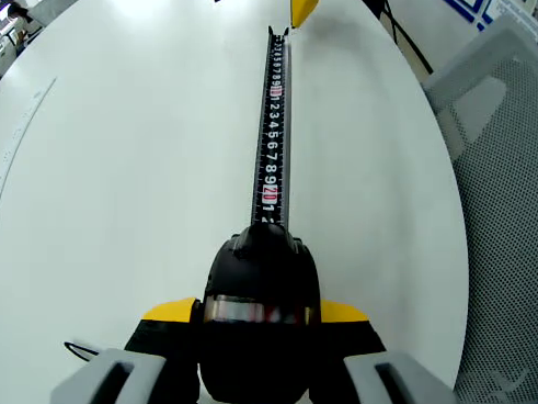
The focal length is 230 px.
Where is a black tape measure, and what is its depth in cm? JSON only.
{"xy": [271, 181], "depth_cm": 16.3}
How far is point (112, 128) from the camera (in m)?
0.19
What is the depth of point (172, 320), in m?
0.08
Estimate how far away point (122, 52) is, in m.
0.24
